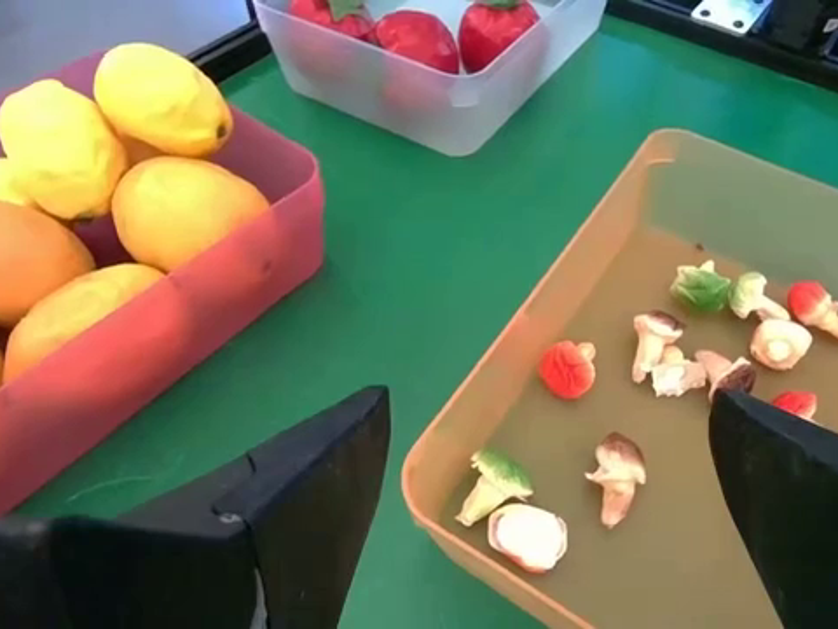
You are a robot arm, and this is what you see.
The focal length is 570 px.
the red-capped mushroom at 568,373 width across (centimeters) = 2.7
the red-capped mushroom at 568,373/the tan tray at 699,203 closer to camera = red-capped mushroom
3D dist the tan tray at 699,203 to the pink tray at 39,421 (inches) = 13.5
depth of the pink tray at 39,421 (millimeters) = 230
